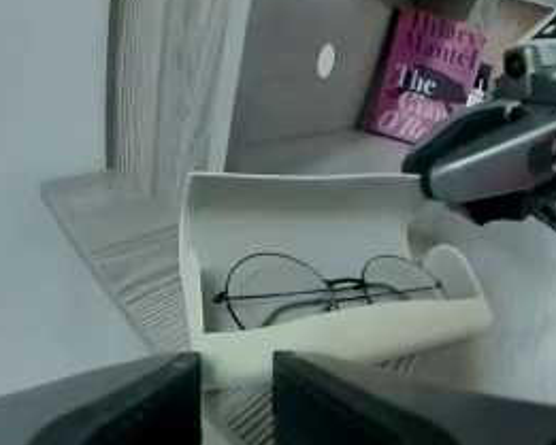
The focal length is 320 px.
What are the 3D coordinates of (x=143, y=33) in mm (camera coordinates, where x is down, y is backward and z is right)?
(-123, -174, -85)

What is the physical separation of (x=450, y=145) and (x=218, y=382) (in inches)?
7.55

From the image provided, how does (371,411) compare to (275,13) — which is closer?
(371,411)

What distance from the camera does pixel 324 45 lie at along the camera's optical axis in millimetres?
409

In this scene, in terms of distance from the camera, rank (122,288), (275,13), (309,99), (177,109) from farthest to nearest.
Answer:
(309,99) > (275,13) > (177,109) > (122,288)

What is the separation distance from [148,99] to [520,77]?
0.259 meters

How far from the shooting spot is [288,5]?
1.045 feet

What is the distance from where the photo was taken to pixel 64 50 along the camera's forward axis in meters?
0.176

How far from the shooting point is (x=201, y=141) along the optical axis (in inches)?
6.61

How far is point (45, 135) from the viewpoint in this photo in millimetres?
197

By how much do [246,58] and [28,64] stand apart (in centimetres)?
15.9

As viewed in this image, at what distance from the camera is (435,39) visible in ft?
1.679

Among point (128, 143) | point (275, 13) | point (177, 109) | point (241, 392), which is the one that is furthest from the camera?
point (275, 13)

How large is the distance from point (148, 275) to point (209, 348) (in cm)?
6.4

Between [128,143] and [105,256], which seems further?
[128,143]

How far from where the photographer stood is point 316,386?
0.278 ft

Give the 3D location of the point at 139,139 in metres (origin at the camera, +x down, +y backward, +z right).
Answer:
(-0.059, -0.211, -0.099)

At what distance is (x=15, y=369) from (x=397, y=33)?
76.3 centimetres

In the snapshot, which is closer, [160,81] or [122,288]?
[122,288]

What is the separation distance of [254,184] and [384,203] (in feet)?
0.231

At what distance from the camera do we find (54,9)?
155mm

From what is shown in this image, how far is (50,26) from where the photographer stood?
160mm

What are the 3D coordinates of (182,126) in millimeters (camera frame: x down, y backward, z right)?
(-56, -176, -56)
